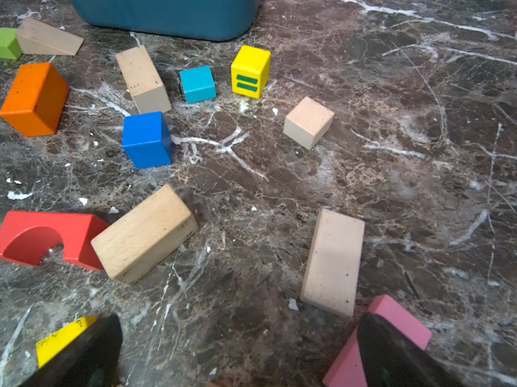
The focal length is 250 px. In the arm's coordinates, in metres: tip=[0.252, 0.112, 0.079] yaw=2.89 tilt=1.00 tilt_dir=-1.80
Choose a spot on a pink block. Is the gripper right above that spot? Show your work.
Pink block: pixel (404, 320)
Spot straight below the gripper: (239, 336)
Offset right in the picture ≈ 0.095 m
Offset up in the picture ≈ 0.008 m
Picture right, in the arm's axes = (cos(yaw), sin(yaw)) = (cos(2.89), sin(2.89)) = (-0.969, 0.249)
Picture up, in the arm's axes = (-sin(yaw), cos(yaw)) = (-0.249, -0.969)
Move = offset right · picture right + offset up · picture up = 0.095 · (-0.969, 0.249) + 0.008 · (-0.249, -0.969) = (-0.094, 0.016) m
Target = tip + move = (0.252, 0.112) + (-0.094, 0.016) = (0.158, 0.128) m
Distance to move = √((-0.094)² + 0.016²) = 0.095 m
Lined up (within 0.02 m)? 0.095 ≥ 0.02, so no
